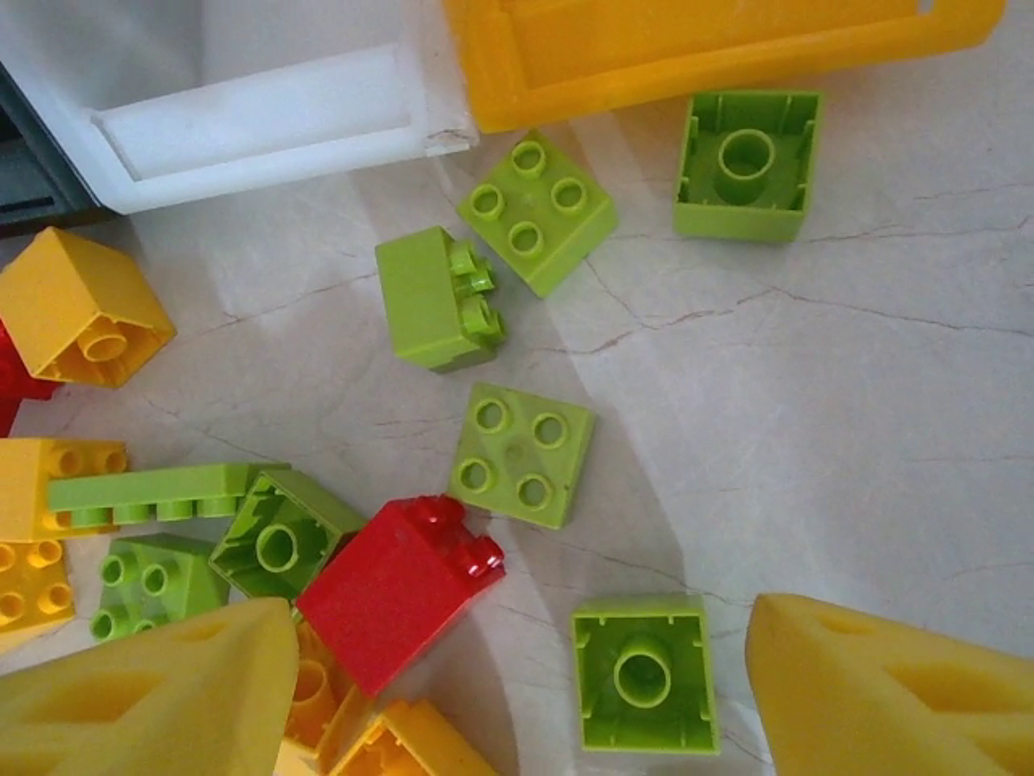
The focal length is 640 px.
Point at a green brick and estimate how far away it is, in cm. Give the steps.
Pixel: (540, 210)
Edges: (496, 168), (584, 256)
Size in pixels = √((584 − 496)² + (256 − 168)²) = 124 px
True size ≈ 3.4 cm
Distance from the camera = focal length × true size ÷ size in pixels = 640 × 3.4 ÷ 124 = 17.5 cm
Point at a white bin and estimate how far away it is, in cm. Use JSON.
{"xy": [173, 101], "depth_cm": 17.4}
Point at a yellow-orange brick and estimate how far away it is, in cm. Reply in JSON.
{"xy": [84, 319], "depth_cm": 19.2}
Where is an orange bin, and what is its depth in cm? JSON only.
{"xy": [543, 60], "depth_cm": 15.2}
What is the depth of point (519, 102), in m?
0.157
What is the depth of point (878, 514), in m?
0.158
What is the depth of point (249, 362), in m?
0.212
